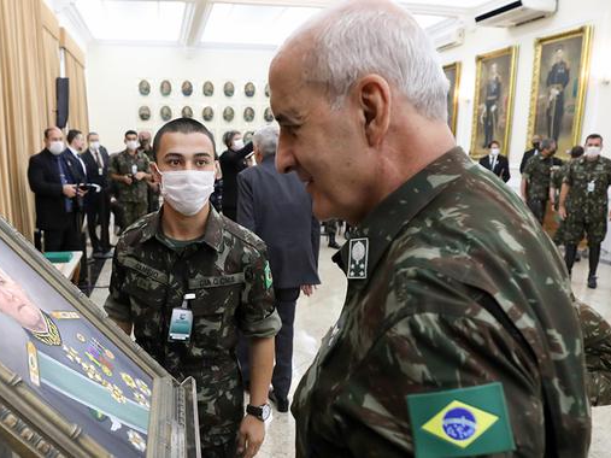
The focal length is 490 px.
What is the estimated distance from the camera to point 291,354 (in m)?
2.97

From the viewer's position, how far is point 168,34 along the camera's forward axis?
12.0m

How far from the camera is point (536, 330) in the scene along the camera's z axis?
56 cm

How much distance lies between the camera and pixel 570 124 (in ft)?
24.8

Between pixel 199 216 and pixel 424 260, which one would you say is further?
pixel 199 216

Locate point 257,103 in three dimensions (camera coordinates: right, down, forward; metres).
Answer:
(-1.32, -3.43, 13.39)

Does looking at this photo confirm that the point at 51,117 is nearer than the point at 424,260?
No

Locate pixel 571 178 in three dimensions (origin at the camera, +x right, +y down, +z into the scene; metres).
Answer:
(3.07, -0.58, 5.78)

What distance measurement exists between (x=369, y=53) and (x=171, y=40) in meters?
13.1

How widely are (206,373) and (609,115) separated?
24.8ft

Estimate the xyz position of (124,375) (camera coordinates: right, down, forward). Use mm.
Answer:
(-335, 271, 905)

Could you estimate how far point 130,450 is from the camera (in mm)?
674

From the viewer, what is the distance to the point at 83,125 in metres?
10.1

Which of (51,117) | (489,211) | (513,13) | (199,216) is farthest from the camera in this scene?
(513,13)

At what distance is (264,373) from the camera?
5.01 ft

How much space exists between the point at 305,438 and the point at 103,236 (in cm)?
684

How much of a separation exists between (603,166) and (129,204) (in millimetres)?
6040

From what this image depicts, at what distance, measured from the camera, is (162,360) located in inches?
56.8

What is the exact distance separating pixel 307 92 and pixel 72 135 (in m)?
6.39

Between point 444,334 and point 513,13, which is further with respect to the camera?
point 513,13

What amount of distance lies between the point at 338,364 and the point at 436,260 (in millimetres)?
186

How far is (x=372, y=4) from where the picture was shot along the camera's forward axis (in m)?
0.68

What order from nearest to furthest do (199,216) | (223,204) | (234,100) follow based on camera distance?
(199,216) < (223,204) < (234,100)
